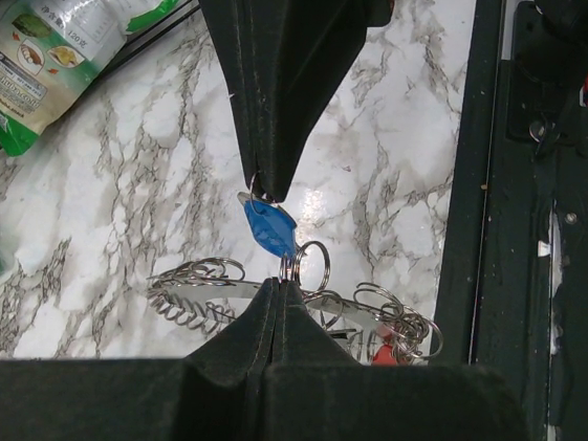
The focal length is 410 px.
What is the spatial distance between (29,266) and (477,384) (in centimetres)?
48.5

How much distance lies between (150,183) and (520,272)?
38.5 centimetres

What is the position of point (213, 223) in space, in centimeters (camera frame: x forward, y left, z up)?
(42.4, 8.3, -0.4)

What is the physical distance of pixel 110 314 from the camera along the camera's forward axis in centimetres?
39.4

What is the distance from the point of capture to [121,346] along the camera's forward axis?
38.0 centimetres

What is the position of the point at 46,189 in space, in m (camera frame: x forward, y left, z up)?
(0.459, 0.276, 0.035)

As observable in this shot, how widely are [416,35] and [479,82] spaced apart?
9.8 centimetres

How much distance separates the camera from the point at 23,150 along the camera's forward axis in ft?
1.438

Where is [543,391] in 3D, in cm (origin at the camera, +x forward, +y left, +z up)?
(33.4, -21.0, -14.4)

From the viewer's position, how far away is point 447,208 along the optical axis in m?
0.408

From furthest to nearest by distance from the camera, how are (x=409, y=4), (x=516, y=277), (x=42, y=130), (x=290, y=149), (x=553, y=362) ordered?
1. (x=409, y=4)
2. (x=42, y=130)
3. (x=516, y=277)
4. (x=553, y=362)
5. (x=290, y=149)

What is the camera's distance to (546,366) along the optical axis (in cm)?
34.2

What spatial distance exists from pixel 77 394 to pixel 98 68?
0.516 metres

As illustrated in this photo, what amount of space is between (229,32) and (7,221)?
1.422ft

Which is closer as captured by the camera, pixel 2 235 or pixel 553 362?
pixel 553 362

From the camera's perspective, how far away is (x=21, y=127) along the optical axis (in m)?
0.434

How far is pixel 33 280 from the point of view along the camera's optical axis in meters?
0.415

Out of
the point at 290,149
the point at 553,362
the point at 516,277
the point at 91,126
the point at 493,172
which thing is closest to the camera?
the point at 290,149

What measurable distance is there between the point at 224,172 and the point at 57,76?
0.202m

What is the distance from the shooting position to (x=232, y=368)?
0.235ft

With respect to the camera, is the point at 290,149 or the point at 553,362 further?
the point at 553,362

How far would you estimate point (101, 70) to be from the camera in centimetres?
47.5

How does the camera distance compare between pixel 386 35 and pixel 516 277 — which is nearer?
pixel 516 277
